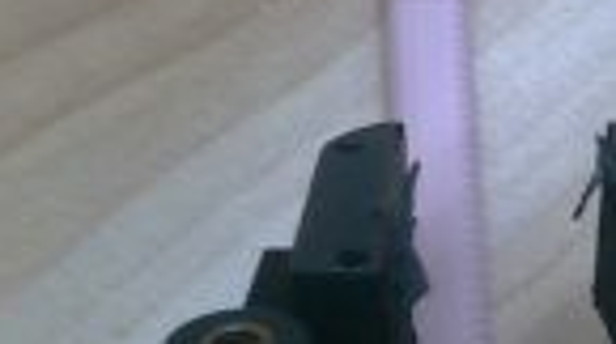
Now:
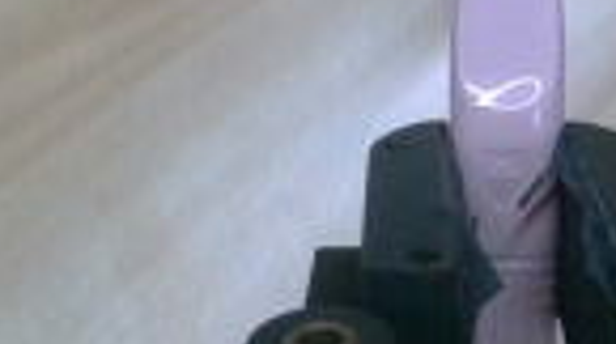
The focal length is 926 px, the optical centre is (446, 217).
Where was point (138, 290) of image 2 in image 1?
out of view
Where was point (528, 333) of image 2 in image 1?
moved
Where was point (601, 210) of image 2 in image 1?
on the gripper
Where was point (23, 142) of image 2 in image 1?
out of view
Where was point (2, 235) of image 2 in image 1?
out of view
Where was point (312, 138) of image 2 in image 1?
out of view
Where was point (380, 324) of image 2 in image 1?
on the gripper
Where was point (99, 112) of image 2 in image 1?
out of view
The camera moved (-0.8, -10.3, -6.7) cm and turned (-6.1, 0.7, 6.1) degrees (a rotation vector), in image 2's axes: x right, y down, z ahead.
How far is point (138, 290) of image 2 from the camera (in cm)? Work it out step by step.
In image 1: out of view, so can't triangulate
Estimated depth ≈ 21.3 cm
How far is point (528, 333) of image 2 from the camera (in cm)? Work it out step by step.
In image 1: it moved, so can't triangulate
Estimated depth ≈ 10.4 cm
